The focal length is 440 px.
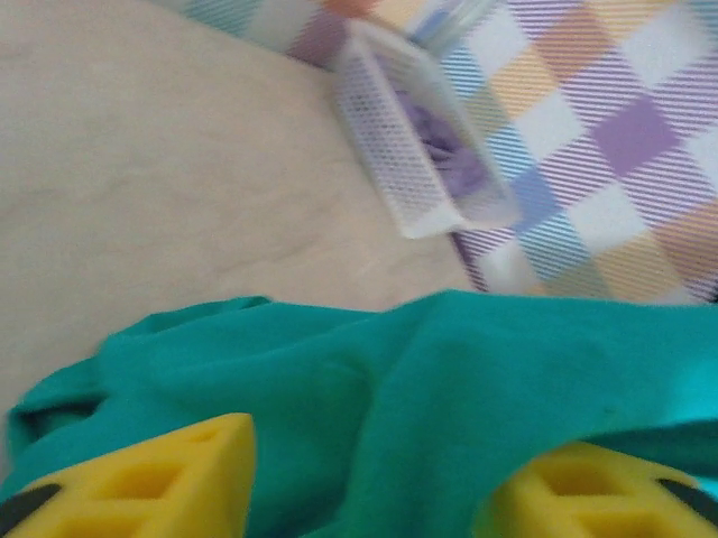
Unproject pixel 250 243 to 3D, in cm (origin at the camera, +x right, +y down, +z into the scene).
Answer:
(-10.1, -2.7, 43.9)

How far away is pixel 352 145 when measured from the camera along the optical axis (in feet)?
2.206

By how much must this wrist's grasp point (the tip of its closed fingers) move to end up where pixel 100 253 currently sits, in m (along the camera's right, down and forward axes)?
(-0.192, -0.048, 0.238)

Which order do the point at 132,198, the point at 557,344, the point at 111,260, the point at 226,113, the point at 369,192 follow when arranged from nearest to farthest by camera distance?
the point at 557,344 < the point at 111,260 < the point at 132,198 < the point at 226,113 < the point at 369,192

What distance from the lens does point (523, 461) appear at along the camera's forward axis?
0.221 ft

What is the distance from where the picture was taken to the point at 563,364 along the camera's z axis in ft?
0.258

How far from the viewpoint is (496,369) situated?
0.081m

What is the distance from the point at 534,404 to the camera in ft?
0.241

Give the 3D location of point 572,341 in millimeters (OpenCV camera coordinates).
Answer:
(43, 14, 85)

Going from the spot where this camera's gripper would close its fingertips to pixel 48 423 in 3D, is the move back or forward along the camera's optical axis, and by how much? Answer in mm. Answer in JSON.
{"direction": "forward", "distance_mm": 156}

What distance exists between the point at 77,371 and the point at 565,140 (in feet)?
2.354

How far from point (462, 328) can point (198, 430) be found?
0.057 metres

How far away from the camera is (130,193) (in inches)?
14.66

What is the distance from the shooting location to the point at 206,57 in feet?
1.729

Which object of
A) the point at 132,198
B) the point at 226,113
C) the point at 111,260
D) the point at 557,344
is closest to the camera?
the point at 557,344

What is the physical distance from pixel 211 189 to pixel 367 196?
25.4 cm

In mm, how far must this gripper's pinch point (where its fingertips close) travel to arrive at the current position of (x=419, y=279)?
541

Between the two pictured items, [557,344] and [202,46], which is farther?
[202,46]

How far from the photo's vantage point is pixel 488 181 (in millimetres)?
765

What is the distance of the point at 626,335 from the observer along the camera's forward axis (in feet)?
0.280

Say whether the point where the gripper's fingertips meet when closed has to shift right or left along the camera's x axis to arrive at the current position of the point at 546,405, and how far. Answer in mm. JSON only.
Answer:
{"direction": "right", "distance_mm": 32}

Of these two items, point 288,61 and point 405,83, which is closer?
point 288,61

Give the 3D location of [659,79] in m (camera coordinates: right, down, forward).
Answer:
(0.431, -0.270, 0.613)

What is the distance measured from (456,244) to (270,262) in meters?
0.466

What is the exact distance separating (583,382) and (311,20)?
70.0cm

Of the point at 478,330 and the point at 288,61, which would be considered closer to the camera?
the point at 478,330

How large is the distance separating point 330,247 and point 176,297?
0.208m
